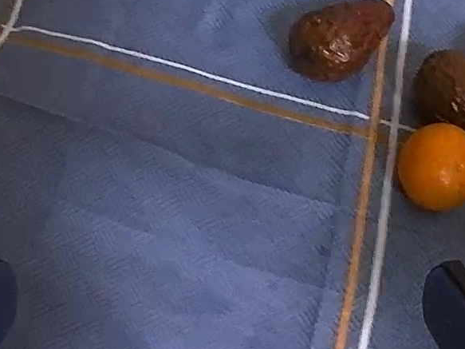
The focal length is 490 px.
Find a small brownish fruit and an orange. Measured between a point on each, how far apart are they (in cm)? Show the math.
Small brownish fruit: pixel (333, 42), depth ≈ 19.8 cm
Orange: pixel (439, 161), depth ≈ 17.4 cm
Offset across the image ≈ 6.1 cm
Depth offset = 19.8 - 17.4 = 2.4 cm
Total distance = √(offset across the image² + depth offset²) = √(6.1² + 2.4²) = 6.6 cm
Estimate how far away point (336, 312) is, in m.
0.18
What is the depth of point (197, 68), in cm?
22.4
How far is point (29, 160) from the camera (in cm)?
21.2
